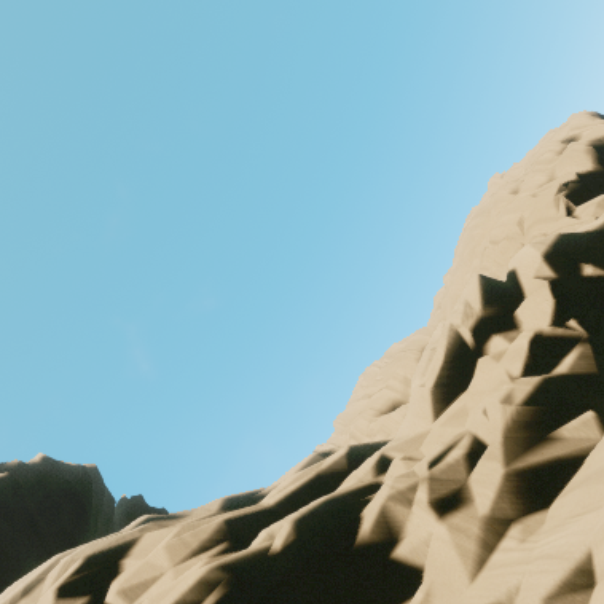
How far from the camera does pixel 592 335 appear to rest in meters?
12.5

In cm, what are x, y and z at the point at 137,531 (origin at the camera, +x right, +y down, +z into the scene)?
(-436, 616, 1373)

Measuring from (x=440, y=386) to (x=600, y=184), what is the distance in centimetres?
1223

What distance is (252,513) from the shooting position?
12.9 metres

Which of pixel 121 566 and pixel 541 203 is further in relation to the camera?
pixel 541 203

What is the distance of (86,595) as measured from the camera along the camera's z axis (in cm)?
1203

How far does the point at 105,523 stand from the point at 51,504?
10939mm

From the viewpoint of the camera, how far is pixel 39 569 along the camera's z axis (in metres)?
13.3

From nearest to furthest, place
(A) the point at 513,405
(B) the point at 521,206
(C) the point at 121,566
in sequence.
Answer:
(A) the point at 513,405
(C) the point at 121,566
(B) the point at 521,206

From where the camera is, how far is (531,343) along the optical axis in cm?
1264

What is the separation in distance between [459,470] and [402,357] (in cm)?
1834

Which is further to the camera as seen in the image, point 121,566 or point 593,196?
point 593,196

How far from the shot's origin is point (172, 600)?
994 cm

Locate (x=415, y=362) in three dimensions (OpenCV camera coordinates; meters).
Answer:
(6.20, 3.32, 27.48)

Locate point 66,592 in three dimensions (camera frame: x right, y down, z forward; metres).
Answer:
(-5.58, 6.91, 12.24)

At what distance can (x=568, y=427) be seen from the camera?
10116 millimetres

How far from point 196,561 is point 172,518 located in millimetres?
3158

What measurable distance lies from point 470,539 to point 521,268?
7.98 metres

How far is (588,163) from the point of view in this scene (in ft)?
68.5

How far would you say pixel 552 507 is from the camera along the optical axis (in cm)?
913

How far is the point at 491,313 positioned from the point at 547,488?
18.3 feet

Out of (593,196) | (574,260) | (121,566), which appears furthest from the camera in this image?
(593,196)
